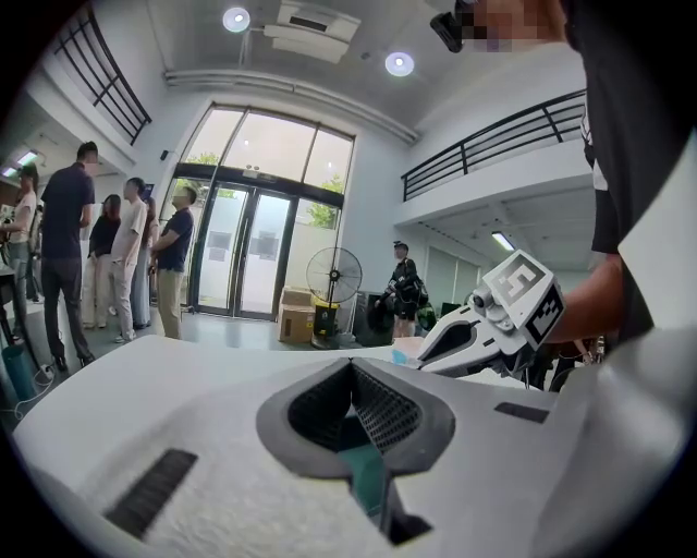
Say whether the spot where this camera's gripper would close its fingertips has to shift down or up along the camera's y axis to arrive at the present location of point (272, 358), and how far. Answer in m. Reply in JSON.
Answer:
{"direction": "down", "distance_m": 0.191}

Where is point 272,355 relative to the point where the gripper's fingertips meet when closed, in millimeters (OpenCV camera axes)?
(-244, 190, 347)

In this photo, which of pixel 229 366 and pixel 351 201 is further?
pixel 351 201

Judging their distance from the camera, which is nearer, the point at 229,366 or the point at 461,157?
the point at 229,366

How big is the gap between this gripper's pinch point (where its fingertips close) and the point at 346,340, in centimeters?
279.1

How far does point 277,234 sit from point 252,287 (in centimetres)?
109.6

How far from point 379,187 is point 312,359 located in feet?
12.578

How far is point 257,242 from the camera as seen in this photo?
2.799 metres

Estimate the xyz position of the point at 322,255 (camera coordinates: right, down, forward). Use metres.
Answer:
(-0.429, -0.366, 2.681)

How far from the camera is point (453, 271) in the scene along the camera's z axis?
4.634 m

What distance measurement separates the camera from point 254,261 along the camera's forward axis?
9.191 feet

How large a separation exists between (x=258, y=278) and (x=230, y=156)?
2.550 metres

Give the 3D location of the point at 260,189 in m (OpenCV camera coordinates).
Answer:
(-1.679, -1.694, 2.701)

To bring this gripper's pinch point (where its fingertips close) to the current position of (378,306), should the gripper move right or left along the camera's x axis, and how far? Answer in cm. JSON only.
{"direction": "right", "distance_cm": 47.0}

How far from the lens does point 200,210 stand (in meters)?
2.262

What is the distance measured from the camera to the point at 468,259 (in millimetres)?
4927

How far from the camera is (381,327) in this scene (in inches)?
104.37

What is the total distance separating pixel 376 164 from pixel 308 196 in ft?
5.940

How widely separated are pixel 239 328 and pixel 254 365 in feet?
8.353

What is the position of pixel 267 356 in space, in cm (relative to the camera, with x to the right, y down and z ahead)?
(-24.8, 24.2, 44.3)

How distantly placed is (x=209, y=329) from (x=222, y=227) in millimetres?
1797

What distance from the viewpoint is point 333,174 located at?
3263 millimetres

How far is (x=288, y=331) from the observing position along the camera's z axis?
232.2 centimetres

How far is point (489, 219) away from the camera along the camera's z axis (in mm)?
2550
